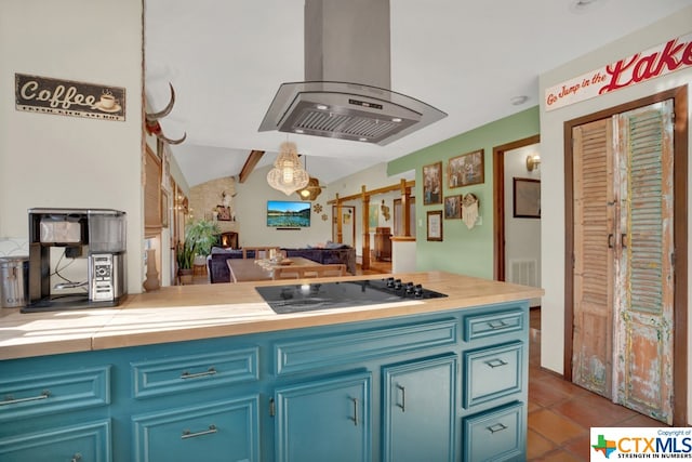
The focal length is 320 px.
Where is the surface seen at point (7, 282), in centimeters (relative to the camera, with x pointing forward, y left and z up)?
(123, 129, -20)

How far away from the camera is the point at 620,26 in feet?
6.88

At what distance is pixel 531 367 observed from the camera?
2.78 meters

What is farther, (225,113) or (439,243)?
(439,243)

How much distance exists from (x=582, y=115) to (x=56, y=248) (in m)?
3.29

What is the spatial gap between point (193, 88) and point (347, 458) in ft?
10.3

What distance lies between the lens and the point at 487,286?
1.72m

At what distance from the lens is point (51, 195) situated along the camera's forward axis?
138cm

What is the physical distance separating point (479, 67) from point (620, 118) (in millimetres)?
1056

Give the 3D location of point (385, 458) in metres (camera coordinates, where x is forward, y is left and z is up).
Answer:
(1.29, -0.16, -0.91)

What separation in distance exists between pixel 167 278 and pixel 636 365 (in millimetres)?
5643

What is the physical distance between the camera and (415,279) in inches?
77.4

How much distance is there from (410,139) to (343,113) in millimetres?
3506

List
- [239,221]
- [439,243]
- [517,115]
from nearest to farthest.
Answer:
[517,115]
[439,243]
[239,221]

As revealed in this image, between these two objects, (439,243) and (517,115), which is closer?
(517,115)

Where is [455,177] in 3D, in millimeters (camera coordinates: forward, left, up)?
(4461, -1513, 730)

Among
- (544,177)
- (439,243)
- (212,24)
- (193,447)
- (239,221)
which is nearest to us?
(193,447)

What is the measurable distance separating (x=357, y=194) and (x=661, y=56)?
7.08 meters

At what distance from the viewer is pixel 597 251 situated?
2.31 m

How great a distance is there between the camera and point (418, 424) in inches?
53.4

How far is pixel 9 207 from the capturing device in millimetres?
1328

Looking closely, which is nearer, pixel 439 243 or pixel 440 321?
pixel 440 321

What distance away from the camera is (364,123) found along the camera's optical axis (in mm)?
1580
